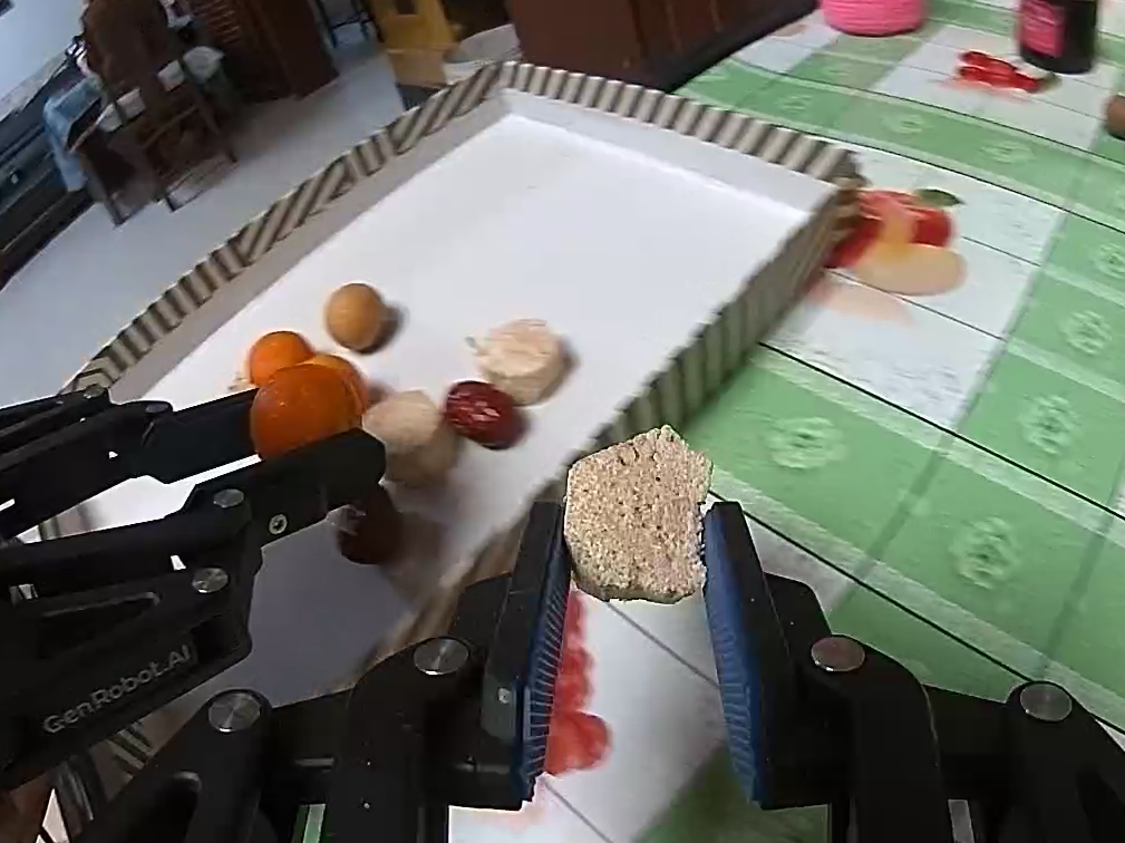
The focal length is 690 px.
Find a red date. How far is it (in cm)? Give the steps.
Pixel: (477, 412)
Edge pixels: (446, 395), (520, 432)
Size in pixels = √((520 − 446)² + (432 − 395)²) = 83 px
Physical size ≈ 2.8 cm
Distance from the camera = focal length × physical size ÷ size in pixels = 690 × 2.8 ÷ 83 = 23.3 cm
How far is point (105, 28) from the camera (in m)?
2.079
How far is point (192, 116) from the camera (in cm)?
265.1
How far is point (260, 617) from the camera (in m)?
0.196
